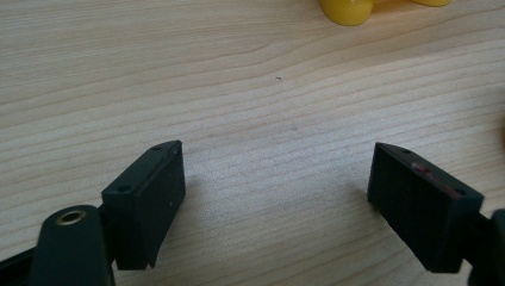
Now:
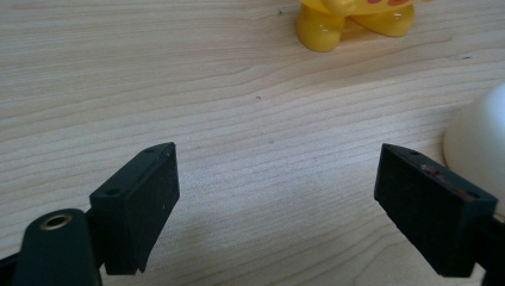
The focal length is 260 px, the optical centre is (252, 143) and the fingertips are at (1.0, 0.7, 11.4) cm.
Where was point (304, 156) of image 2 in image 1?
[334, 145]
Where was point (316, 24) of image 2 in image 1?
out of view
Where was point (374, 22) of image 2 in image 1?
out of view
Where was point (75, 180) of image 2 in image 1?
[72, 173]
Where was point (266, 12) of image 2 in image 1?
out of view
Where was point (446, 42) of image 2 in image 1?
[499, 10]
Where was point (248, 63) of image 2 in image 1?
[266, 40]
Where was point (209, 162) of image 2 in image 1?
[222, 152]
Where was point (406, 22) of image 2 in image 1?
out of view
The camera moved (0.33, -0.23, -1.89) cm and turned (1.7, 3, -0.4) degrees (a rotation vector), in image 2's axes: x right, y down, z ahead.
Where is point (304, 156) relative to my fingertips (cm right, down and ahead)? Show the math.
Match in image 1: (334, 145)
Lens distortion: small
With the camera's turn undone = (334, 145) rotated by (-1.7, -3, 0.4) degrees = (319, 153)
Shift in x = 319 − 304 = 15 px
Pixels from centre = 319 − 252 = 67 px
Depth = (focal length × move right − pixels from centre × move ahead) / shift = (260 × 0.33 − 67 × (-1.89)) / 15 = (85.8 − (-126.63)) / 15 = 212.43 / 15 = 14.2 cm
Right of the camera = (x − centre x) × depth / focal length = (304 − 252) × 14.2 / 260 = 2.8 cm
Down from the camera = (y − centre y) × depth / focal length = (156 − 143) × 14.2 / 260 = 0.7 cm
From the fingertips = (right, down, depth) − fingertips = (2.8, 0.7, 14.2) − (1.0, 0.7, 11.4) = (1.8, 0.0, 2.8) cm
Between the fingers? no
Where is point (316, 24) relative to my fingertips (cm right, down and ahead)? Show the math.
Match in image 1: out of view, so can't triangulate
Depth ≈ 16.8 cm
Right of the camera = (x − centre x) × depth / focal length = (316 − 252) × 16.8 / 260 = 4.1 cm
Down from the camera = (y − centre y) × depth / focal length = (24 − 143) × 16.8 / 260 = -7.7 cm
From the fingertips = (right, down, depth) − fingertips = (4.1, -7.7, 16.8) − (1.0, 0.7, 11.4) = (3.1, -8.4, 5.4) cm
Between the fingers? no
